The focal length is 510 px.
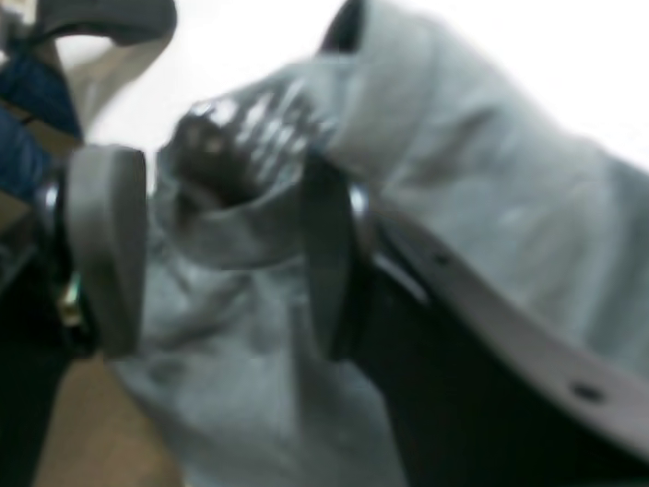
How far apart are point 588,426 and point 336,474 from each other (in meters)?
0.145

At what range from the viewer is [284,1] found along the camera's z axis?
0.243 meters

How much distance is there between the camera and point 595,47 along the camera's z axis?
0.186 m

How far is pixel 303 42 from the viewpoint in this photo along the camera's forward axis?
0.771 feet

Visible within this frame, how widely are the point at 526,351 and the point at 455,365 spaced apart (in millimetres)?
10

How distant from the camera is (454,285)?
79 mm

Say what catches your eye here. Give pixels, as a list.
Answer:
- t-shirt [519,209]

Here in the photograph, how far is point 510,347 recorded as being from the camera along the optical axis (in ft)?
0.222

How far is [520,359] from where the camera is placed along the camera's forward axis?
2.58 inches

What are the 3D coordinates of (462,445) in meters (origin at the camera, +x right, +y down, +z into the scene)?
(0.018, 0.027, 0.075)

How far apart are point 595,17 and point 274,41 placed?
0.128 m

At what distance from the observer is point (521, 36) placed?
195 millimetres

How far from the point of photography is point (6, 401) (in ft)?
0.225

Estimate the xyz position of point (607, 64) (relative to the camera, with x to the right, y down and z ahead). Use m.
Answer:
(0.091, -0.059, 0.184)
